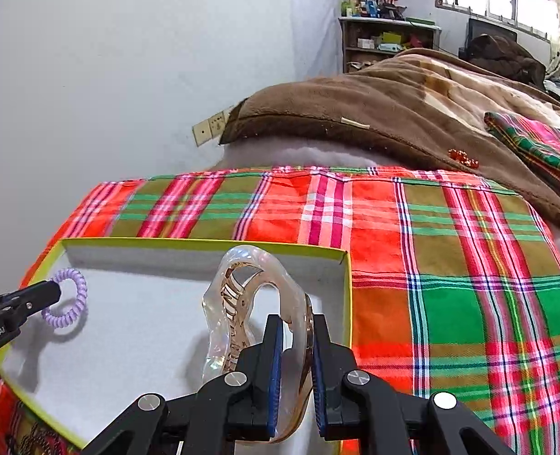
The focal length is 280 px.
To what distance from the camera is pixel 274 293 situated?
18.7 centimetres

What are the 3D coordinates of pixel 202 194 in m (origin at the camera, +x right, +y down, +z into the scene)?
(-0.080, -0.035, 0.284)

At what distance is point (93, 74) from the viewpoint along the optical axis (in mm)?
628

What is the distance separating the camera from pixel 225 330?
0.110 metres

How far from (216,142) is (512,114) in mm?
1115

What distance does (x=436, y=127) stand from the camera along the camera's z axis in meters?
0.405

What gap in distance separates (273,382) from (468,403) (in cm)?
12.9

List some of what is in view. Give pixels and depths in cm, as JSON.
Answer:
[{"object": "brown blanket", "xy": [387, 107], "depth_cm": 40.1}, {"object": "plaid cloth", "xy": [455, 290], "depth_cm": 16.8}]

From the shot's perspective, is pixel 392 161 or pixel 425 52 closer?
pixel 392 161

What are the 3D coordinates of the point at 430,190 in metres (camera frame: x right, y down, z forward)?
(0.151, -0.040, 0.254)

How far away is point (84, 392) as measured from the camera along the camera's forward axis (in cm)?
14.0

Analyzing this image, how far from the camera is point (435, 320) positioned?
0.155 meters

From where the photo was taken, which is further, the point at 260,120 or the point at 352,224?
the point at 260,120

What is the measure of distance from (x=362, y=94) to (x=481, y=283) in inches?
14.34

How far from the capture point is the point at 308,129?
367mm

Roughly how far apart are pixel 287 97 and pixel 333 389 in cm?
43.1

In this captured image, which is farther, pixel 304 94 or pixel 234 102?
pixel 234 102

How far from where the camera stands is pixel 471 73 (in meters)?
1.046
